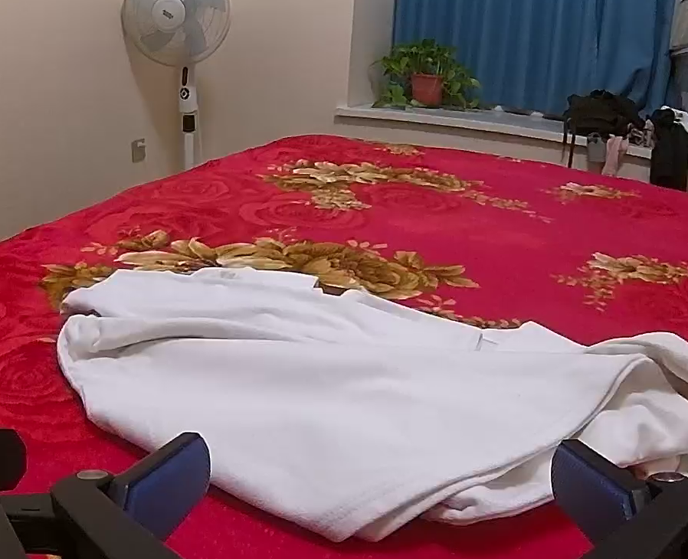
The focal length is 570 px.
The point at x=291, y=234 — depth?
About 32.9 in.
Please report the distance between the lens and the point at x=447, y=164.
About 56.7 in.
Along the viewing direction, how far away is the point at x=328, y=259?
About 29.3 in.
Is the point at x=172, y=188 more in the foreground than the point at x=295, y=442? Reply YES or NO.
NO.
Give me the range from the camera to the point at x=653, y=11.
About 85.3 in.
